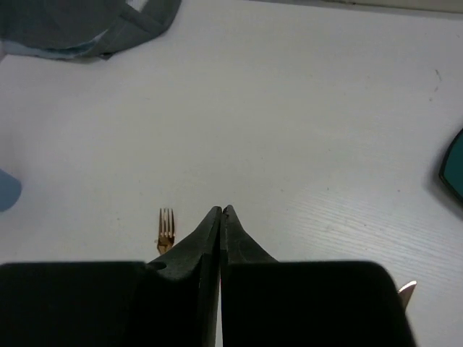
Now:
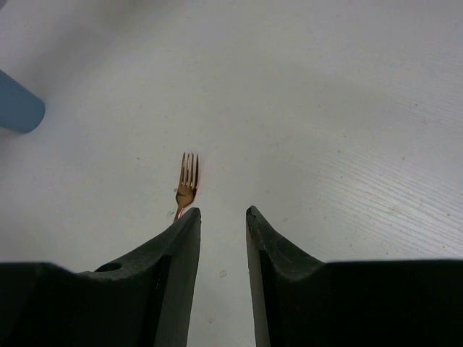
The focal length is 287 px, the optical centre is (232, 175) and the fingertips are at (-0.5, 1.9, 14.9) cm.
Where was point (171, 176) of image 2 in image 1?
[150, 230]
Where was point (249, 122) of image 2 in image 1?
[210, 177]
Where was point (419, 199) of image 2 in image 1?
[344, 217]
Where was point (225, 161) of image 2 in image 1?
[195, 210]
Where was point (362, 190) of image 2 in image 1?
[304, 217]
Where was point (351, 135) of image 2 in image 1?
[288, 177]
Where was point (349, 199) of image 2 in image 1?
[295, 226]
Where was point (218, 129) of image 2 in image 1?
[185, 186]
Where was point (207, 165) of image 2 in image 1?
[180, 216]
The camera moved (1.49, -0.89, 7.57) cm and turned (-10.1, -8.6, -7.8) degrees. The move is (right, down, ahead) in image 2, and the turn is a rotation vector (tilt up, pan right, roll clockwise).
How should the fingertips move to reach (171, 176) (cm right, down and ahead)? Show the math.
In image 1: (150, 230)
Lens distortion: small
Without the rotation = (150, 230) rotated by (10.1, 8.6, 7.8) degrees = (193, 170)
Shift in x = 193 - 171 = 22 px
Pixels from centre = 193 - 232 = -39 px
Depth = (focal length × move right - pixels from centre × move ahead) / shift = (287 × 1.49 - (-39) × 7.57) / 22 = (427.63 - (-295.23)) / 22 = 722.86 / 22 = 32.9 cm
Right of the camera ≈ -7.1 cm
Down from the camera ≈ 0.0 cm
From the fingertips = (right, down, depth) - fingertips = (-7.1, 0.0, 32.9) - (-0.5, 1.9, 14.9) = (-6.6, -1.9, 18.0) cm
Is that point where the fingertips would close? no
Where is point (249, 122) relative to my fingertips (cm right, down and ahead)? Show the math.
In image 1: (210, 177)
Lens distortion: small
Without the rotation = (210, 177) rotated by (10.1, 8.6, 7.8) degrees = (257, 126)
Shift in x = 257 - 249 = 8 px, too small to triangulate
Depth by eye ≈ 32.7 cm
Right of the camera = (x - centre x) × depth / focal length = (249 - 232) × 32.7 / 287 = 1.9 cm
Down from the camera = (y - centre y) × depth / focal length = (122 - 175) × 32.7 / 287 = -6.0 cm
From the fingertips = (right, down, depth) - fingertips = (1.9, -6.0, 32.7) - (-0.5, 1.9, 14.9) = (2.4, -7.9, 17.8) cm
Is that point where the fingertips would close? no
